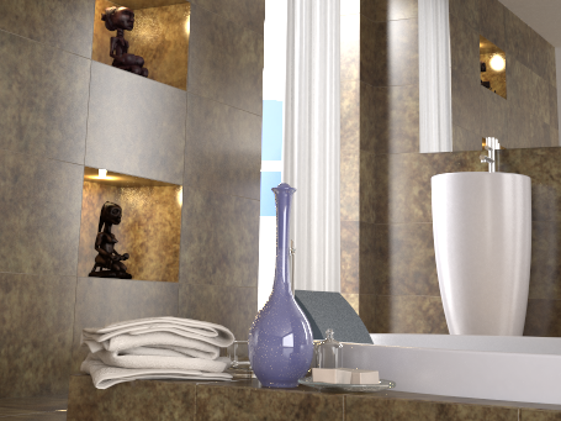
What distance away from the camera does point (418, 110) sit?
5.53 metres

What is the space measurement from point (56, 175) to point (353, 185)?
7.62 feet

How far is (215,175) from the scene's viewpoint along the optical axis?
423 centimetres

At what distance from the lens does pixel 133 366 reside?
2328mm

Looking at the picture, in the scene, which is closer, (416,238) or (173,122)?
(173,122)

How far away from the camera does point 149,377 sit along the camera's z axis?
233cm

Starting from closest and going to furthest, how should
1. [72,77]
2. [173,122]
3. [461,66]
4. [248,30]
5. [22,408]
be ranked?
1. [22,408]
2. [72,77]
3. [173,122]
4. [248,30]
5. [461,66]

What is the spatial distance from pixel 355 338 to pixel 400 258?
7.49ft

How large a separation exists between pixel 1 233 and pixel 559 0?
3.19 metres

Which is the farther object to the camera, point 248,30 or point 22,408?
point 248,30

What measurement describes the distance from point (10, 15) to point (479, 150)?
283 cm

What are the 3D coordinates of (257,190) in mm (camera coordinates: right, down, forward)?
(-99, -87, 4518)

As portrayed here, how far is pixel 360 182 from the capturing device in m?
5.45

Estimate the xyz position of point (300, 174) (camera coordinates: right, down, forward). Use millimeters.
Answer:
(87, -162, 4742)

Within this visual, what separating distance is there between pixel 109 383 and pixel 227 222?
2.02 m

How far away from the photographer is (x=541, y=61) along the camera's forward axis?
5.23m

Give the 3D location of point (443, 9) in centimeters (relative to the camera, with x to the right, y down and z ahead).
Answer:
(85, -104, 549)

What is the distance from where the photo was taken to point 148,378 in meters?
2.34

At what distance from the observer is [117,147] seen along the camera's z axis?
12.0 feet

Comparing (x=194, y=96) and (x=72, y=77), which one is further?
(x=194, y=96)

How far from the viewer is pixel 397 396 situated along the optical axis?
2.08 metres

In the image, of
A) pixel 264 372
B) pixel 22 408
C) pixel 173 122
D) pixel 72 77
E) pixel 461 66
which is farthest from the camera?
pixel 461 66

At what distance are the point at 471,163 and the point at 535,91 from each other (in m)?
0.47
